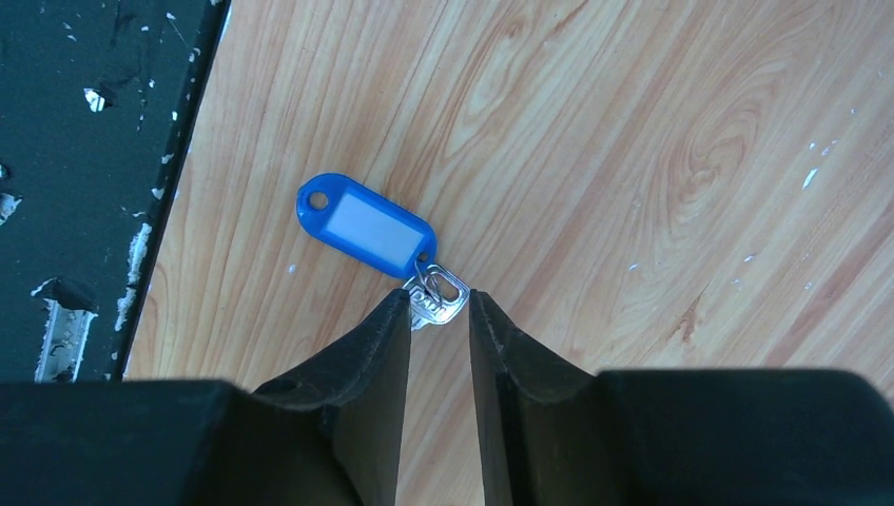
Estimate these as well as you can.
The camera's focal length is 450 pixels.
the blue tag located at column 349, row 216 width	2.2 centimetres.
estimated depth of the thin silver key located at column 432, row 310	16.5 centimetres.
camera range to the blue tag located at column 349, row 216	14.5 centimetres.
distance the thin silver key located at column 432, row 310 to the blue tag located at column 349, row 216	4.6 centimetres.
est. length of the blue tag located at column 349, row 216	5.0 centimetres.
